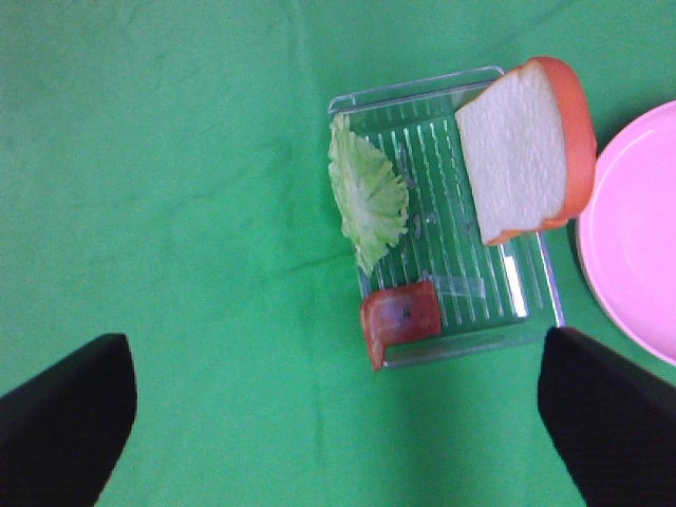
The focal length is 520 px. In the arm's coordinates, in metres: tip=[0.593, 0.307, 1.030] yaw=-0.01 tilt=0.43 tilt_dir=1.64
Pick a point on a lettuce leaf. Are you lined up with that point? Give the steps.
Lettuce leaf: at (369, 206)
Going straight down, the gripper lands at: (340, 295)
Error right in the image ≈ 0.021 m
Error up in the image ≈ 0.070 m
Image right, in the arm's axes = (cos(yaw), sin(yaw)) = (cos(-0.01), sin(-0.01)) = (1.000, -0.010)
Image up, in the arm's axes = (-sin(yaw), cos(yaw)) = (0.010, 1.000)
Move = error right × image right + error up × image up = 0.021 × (1.000, -0.010) + 0.070 × (0.010, 1.000) = (0.022, 0.070) m
New position = tip + move = (0.593, 0.307) + (0.022, 0.070) = (0.615, 0.377) m
Length of the move = √(0.022² + 0.070²) = 0.073 m
Lined up (within 0.02 m)? 0.073 ≥ 0.02, so no
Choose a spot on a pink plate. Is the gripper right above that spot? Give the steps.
Pink plate: at (644, 243)
Going straight down, the gripper lands at: (340, 295)
Error right in the image ≈ 0.234 m
Error up in the image ≈ 0.045 m
Image right, in the arm's axes = (cos(yaw), sin(yaw)) = (cos(-0.01), sin(-0.01)) = (1.000, -0.010)
Image up, in the arm's axes = (-sin(yaw), cos(yaw)) = (0.010, 1.000)
Move = error right × image right + error up × image up = 0.234 × (1.000, -0.010) + 0.045 × (0.010, 1.000) = (0.234, 0.043) m
New position = tip + move = (0.593, 0.307) + (0.234, 0.043) = (0.827, 0.350) m
Length of the move = √(0.234² + 0.043²) = 0.238 m
Lined up (within 0.02 m)? 0.238 ≥ 0.02, so no
